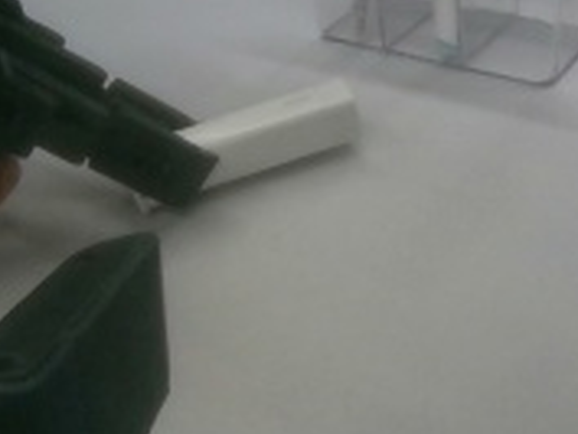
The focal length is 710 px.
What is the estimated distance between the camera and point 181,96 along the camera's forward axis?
34.4 centimetres

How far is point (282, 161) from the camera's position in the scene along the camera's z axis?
0.28 metres

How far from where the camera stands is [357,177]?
0.27 meters

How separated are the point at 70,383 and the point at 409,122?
9.59 inches

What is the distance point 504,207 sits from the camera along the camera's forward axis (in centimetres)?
24.6

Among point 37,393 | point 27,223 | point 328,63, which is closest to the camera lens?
point 37,393

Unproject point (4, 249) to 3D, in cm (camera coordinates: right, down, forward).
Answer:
(-10.6, 1.2, 27.7)

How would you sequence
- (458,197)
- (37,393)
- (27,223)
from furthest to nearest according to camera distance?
1. (27,223)
2. (458,197)
3. (37,393)

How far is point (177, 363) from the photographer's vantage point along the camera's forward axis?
21.9 centimetres

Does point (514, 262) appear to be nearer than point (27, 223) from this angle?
Yes

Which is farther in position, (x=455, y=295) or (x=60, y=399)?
(x=455, y=295)

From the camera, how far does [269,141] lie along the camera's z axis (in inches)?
10.82

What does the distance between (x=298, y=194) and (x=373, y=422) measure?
0.348ft

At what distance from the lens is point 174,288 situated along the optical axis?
0.24m

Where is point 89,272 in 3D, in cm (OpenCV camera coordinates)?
(-2.3, 0.7, 8.6)

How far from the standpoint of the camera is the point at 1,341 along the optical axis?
0.07m

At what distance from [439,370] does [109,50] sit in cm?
27.7

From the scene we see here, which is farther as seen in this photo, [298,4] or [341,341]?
[298,4]

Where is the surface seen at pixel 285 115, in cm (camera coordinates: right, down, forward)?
(-0.1, -3.9, 27.5)

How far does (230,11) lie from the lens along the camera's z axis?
0.41m

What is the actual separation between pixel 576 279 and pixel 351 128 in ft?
0.36

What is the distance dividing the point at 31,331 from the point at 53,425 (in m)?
0.01

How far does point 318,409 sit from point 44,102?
11.7 cm
